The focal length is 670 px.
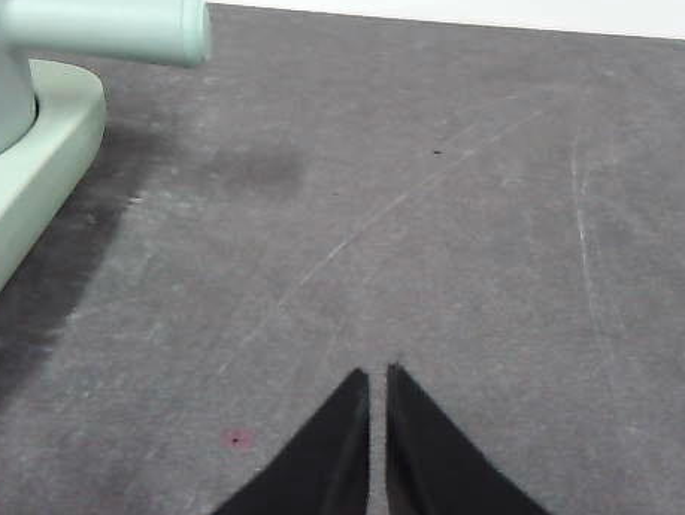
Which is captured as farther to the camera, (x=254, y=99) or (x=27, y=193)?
(x=254, y=99)

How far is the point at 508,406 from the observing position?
0.27 metres

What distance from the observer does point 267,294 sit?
12.61 inches

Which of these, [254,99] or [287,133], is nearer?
[287,133]

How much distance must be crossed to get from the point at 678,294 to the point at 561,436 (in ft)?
0.41

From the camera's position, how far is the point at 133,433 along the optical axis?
253 millimetres

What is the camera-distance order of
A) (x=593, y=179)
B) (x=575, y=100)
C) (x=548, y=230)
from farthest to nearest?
(x=575, y=100) → (x=593, y=179) → (x=548, y=230)

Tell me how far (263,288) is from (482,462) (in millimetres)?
242

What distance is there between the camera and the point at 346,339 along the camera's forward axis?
11.77 inches

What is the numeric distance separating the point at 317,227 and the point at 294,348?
0.306 ft

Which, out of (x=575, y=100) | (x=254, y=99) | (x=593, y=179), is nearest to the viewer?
(x=593, y=179)

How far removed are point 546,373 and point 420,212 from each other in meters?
0.13

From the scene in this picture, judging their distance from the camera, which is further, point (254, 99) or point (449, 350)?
point (254, 99)

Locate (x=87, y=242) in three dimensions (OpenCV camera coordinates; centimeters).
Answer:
(-12.7, -0.8, 34.4)

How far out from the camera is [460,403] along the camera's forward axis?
273 millimetres

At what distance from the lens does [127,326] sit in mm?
298

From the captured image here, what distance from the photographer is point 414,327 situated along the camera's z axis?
30.8 centimetres

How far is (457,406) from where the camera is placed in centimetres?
27.1

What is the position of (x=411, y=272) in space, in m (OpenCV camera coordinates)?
(0.035, 0.008, 0.341)

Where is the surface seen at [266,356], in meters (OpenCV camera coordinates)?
(-0.032, 0.042, 0.288)

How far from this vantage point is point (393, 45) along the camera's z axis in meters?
0.62

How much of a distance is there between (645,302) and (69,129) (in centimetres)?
29.3

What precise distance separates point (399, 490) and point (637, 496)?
17.5 cm
